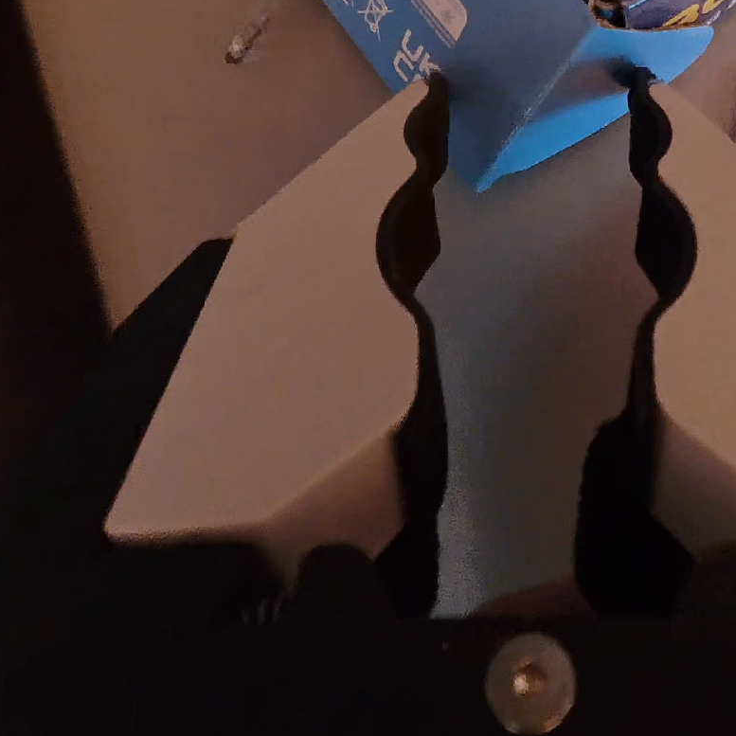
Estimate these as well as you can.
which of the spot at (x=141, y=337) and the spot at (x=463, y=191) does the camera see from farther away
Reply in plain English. Looks like the spot at (x=463, y=191).
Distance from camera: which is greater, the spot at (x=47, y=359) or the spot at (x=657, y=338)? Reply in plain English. The spot at (x=47, y=359), I'd say.
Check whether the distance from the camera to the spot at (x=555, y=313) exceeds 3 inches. yep
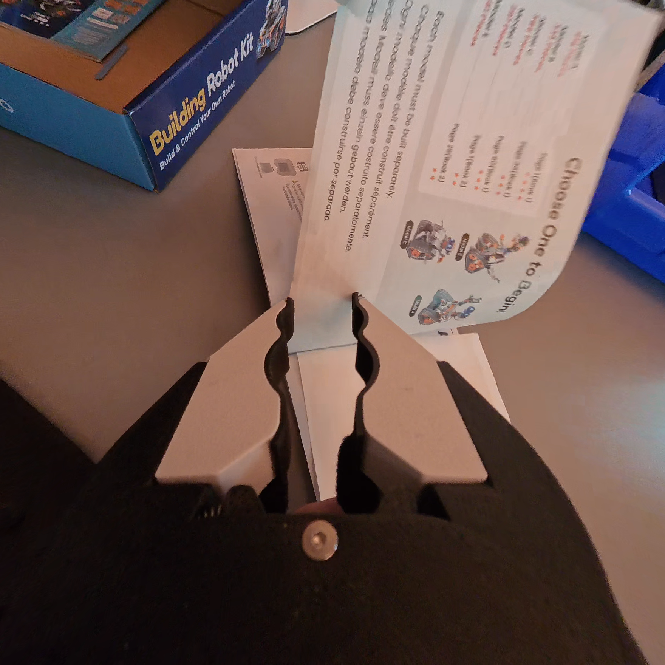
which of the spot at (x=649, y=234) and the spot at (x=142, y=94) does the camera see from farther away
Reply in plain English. Looks like the spot at (x=649, y=234).
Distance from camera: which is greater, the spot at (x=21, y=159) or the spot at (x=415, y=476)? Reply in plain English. The spot at (x=21, y=159), I'd say.
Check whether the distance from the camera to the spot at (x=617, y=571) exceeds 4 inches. yep
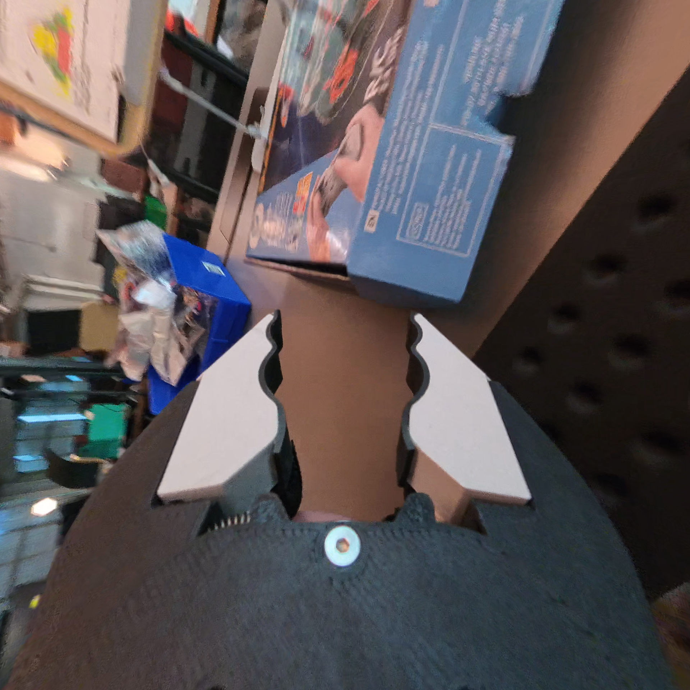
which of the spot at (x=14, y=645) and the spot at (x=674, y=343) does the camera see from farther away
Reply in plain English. Looks like the spot at (x=14, y=645).
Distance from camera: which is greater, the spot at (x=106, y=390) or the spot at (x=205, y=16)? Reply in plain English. The spot at (x=106, y=390), I'd say.
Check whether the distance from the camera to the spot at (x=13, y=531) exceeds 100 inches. yep
